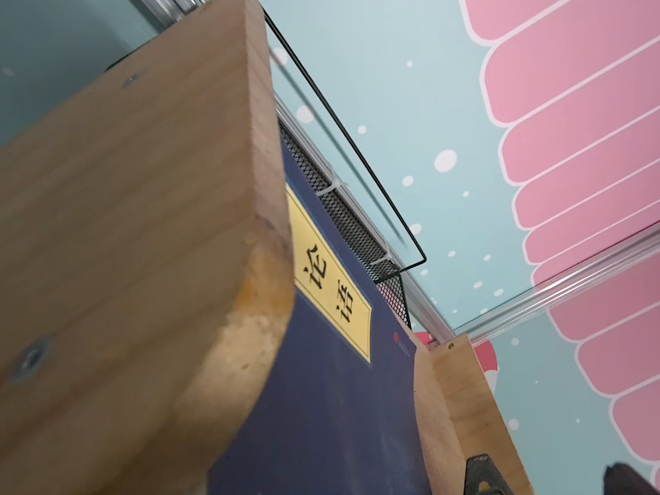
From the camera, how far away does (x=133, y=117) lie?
15.5 centimetres

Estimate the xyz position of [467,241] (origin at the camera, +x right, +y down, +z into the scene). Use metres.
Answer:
(0.223, -0.010, 0.592)

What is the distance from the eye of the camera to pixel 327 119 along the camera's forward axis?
41.9 cm

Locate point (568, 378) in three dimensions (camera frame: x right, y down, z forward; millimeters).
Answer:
(435, 223, 628)

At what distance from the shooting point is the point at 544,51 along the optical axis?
404 millimetres

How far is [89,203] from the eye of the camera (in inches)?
4.98

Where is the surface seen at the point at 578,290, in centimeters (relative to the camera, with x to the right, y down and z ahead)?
(49.5, 7.8, 68.9)

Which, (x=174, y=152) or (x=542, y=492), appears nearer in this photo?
(x=174, y=152)

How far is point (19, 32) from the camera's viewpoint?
1.121 feet

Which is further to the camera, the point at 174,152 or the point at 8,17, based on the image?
the point at 8,17

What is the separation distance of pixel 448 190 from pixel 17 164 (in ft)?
1.428

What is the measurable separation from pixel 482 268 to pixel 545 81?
12.29 inches

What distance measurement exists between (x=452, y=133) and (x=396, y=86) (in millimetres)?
97

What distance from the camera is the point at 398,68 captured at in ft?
1.303

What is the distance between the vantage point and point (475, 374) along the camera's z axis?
0.413m

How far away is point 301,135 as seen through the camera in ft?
1.314

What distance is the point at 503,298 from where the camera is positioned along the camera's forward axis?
2.388ft

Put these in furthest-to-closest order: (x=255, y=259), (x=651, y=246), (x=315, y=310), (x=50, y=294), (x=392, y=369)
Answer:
(x=651, y=246), (x=392, y=369), (x=315, y=310), (x=50, y=294), (x=255, y=259)

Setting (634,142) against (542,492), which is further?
(542,492)

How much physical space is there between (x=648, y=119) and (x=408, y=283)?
0.415 m

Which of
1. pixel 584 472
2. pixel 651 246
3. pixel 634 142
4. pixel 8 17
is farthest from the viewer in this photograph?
pixel 651 246

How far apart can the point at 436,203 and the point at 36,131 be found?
42.1cm

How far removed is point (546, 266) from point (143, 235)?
74.5 cm
